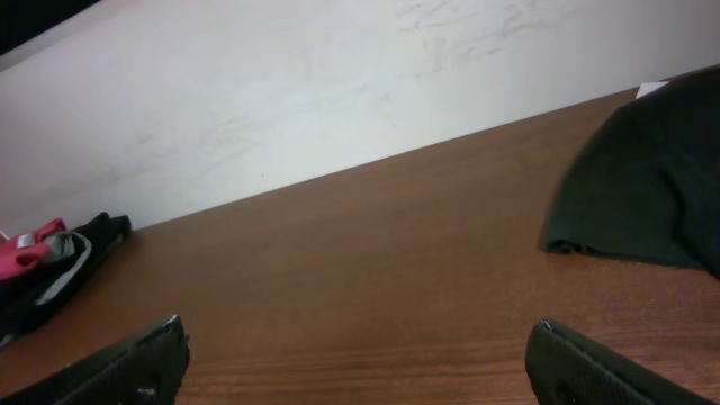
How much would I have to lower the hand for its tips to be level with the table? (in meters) approximately 0.174 m
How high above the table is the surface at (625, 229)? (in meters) approximately 0.000 m
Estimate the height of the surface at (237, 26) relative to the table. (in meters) approximately 0.275 m
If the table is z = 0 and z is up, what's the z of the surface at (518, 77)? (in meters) approximately 0.065 m
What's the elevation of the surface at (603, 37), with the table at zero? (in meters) approximately 0.082 m
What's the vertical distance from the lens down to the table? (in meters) approximately 0.246 m
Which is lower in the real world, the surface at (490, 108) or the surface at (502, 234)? the surface at (502, 234)
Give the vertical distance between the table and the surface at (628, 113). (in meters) approximately 0.023 m
